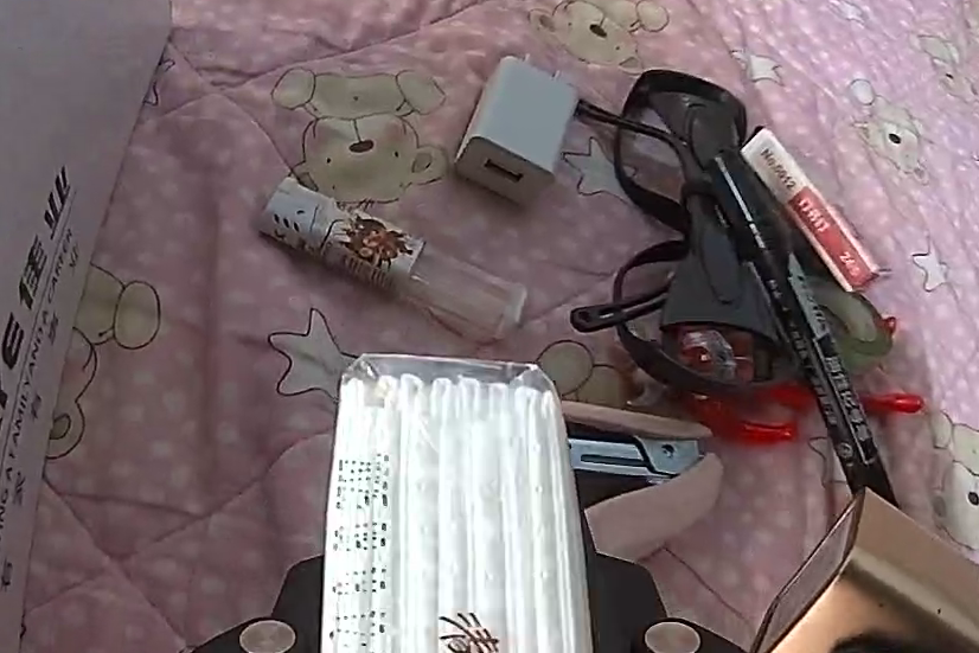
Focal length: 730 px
Let's figure out how wide the charger is.
Answer:
3.0 centimetres.
From where this photo was taken, how far away is the charger?
Answer:
22.5 centimetres.
